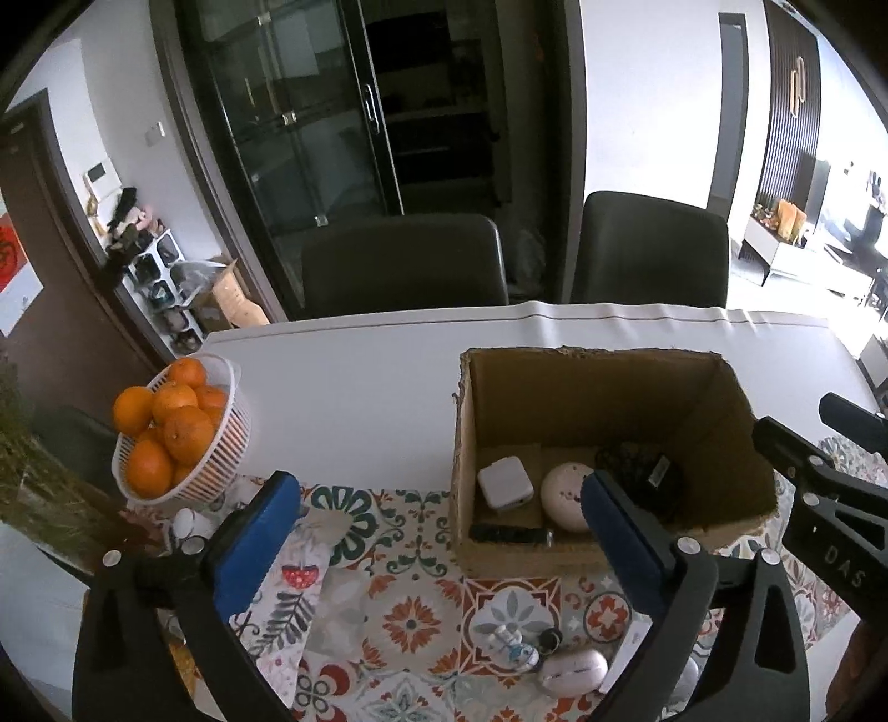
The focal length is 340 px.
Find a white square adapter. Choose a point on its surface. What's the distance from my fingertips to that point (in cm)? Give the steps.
Where the fingertips would meet: at (439, 466), depth ≈ 13.1 cm
White square adapter: at (504, 482), depth ≈ 30.1 cm
Forward = object depth - fingertip depth = 30.1 - 13.1 = 17.0 cm
Right of the fingertips ≈ 5.9 cm
Down from the fingertips ≈ 6.1 cm
Total distance = √(forward² + right² + down²) = √(17.0² + 5.9² + 6.1²) = 19.0 cm
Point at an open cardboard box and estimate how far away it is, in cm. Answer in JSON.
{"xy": [578, 384], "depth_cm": 26.9}
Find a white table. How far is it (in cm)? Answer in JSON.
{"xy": [356, 378], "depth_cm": 46.7}
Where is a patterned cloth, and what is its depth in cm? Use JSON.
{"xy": [411, 617], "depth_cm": 26.4}
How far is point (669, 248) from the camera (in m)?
0.566
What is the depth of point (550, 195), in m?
1.306
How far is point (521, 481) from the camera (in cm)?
29.8
